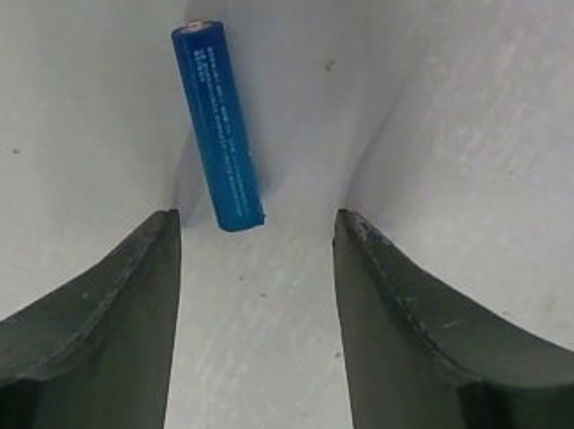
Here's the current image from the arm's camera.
Query: What's the span of the blue battery at pixel x=201, y=39 along its longest direction? Answer in a sentence.
Result: At full length, the blue battery at pixel x=201, y=39 measures close to 1.8 inches.
Query: What's the camera depth reading for the blue battery at pixel x=201, y=39? Answer in a sentence.
Result: The camera sees the blue battery at pixel x=201, y=39 at a depth of 5.2 inches.
